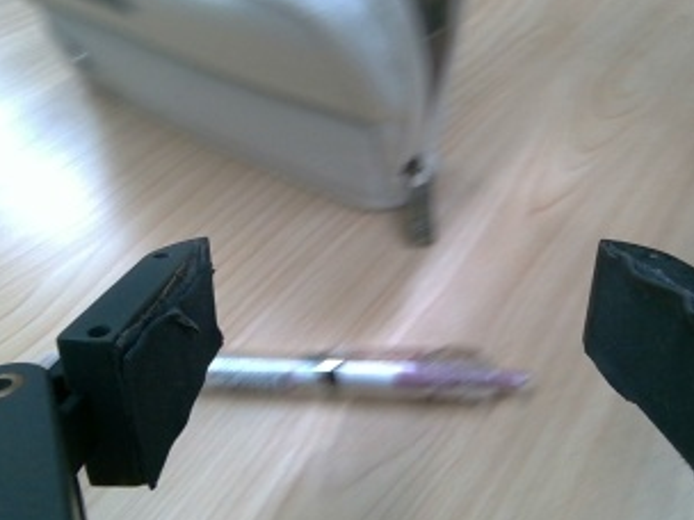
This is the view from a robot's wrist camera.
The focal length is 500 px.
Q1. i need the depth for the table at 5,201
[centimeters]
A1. 21.1 cm

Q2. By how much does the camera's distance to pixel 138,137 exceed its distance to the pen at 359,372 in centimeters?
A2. 9.1 cm

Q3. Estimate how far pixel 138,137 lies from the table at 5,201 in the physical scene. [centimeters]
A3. 6.2 cm

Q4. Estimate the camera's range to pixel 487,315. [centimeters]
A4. 16.5 cm

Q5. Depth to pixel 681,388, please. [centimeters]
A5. 7.2 cm

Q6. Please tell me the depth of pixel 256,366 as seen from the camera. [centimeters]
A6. 14.5 cm

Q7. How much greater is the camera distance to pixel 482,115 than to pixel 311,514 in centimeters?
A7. 10.7 cm

